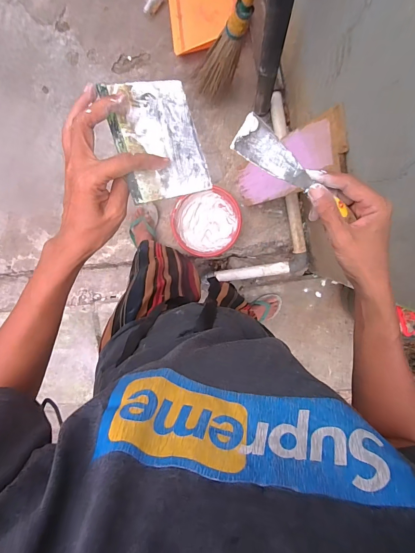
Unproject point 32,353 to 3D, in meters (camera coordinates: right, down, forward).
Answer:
(-0.191, 0.084, 0.350)

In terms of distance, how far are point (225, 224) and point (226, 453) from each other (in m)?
1.050

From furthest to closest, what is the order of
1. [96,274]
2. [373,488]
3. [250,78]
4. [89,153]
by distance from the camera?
[96,274] → [250,78] → [89,153] → [373,488]

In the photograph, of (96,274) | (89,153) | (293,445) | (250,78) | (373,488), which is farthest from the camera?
(96,274)

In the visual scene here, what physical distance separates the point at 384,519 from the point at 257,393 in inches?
4.43

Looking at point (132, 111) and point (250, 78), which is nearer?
point (132, 111)

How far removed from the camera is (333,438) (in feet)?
0.776

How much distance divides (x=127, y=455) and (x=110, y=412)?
0.038 m

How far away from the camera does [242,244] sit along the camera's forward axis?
4.179 feet

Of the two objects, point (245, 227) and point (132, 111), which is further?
point (245, 227)

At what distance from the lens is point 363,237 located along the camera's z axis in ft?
1.016

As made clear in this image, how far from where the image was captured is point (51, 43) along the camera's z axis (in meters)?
1.195

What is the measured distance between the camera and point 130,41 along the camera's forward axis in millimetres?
1185

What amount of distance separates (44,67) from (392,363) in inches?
58.36

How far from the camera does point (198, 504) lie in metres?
0.188

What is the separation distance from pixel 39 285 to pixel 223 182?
3.256 ft

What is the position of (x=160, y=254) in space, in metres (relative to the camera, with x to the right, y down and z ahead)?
(-0.165, -0.077, 1.129)

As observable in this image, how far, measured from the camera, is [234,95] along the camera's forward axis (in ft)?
3.830

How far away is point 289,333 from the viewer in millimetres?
1333

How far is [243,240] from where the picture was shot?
1267 millimetres

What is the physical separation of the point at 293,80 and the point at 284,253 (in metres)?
0.589

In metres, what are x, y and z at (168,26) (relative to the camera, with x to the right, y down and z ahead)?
(-0.140, -0.903, 1.158)

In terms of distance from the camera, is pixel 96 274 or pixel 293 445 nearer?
pixel 293 445
